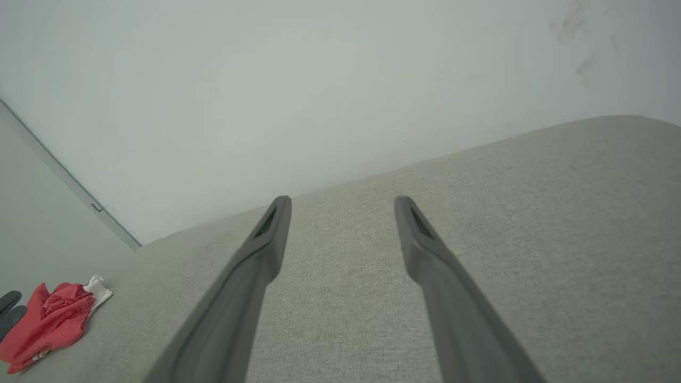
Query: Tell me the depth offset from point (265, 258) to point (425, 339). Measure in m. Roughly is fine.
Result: About 0.12 m
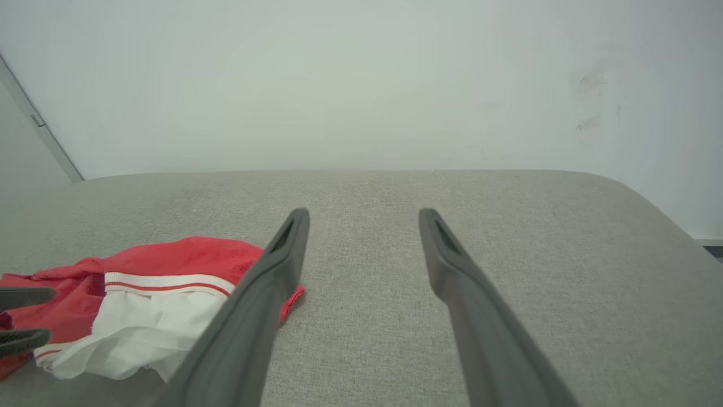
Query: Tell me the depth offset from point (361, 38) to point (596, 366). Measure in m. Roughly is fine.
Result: About -0.34 m
